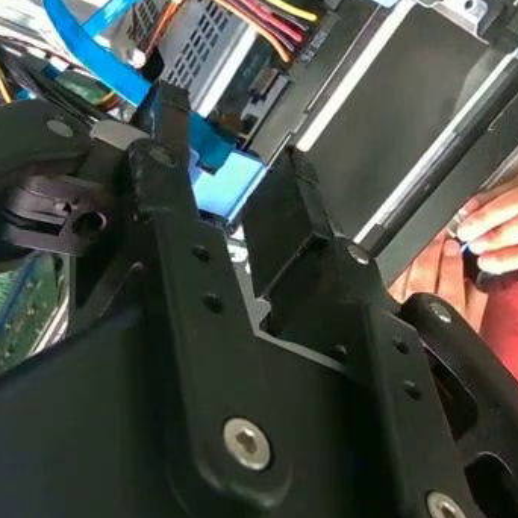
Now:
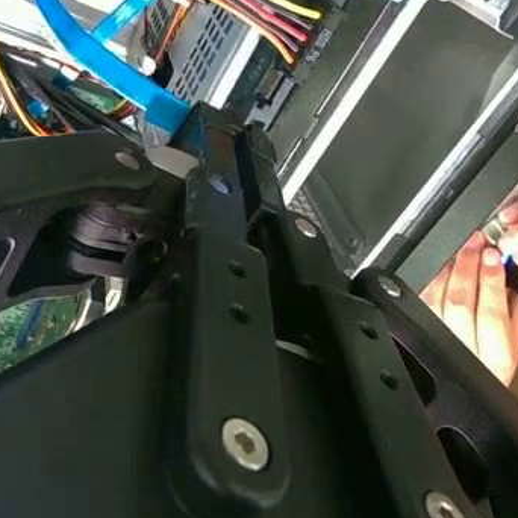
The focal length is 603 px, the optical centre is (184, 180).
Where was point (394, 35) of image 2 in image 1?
[381, 38]
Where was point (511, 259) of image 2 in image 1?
[468, 248]
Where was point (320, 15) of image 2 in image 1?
[316, 18]
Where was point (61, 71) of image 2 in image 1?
[50, 62]
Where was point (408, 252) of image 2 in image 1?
[386, 241]
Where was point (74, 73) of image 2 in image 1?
[64, 64]
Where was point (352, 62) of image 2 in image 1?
[341, 62]
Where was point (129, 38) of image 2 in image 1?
[115, 30]
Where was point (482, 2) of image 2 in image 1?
[462, 9]
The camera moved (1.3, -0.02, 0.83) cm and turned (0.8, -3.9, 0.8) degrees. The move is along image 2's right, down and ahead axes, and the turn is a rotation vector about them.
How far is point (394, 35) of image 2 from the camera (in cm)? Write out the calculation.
Same point in image 1: (381, 38)
Lens distortion: small
Corrected for the turn = (381, 38) rotated by (-0.8, 3.9, -0.8) degrees = (425, 40)
Shift in x = 425 − 394 = 31 px
Pixels from centre = 425 − 184 = 241 px
Depth = (focal length × move right − pixels from centre × move ahead) ÷ shift = (603 × 1.3 − 241 × 0.83) ÷ 31 = (783.9 − 200.03) ÷ 31 = 583.87 ÷ 31 = 18.8 cm
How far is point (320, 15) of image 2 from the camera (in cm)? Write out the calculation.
Same point in image 1: (316, 18)
Lens distortion: small
Corrected for the turn = (316, 18) rotated by (-0.8, 3.9, -0.8) degrees = (357, 22)
Shift in x = 357 − 320 = 37 px
Pixels from centre = 357 − 184 = 173 px
Depth = (focal length × move right − pixels from centre × move ahead) ÷ shift = (603 × 1.3 − 173 × 0.83) ÷ 37 = (783.9 − 143.59) ÷ 37 = 640.31 ÷ 37 = 17.3 cm
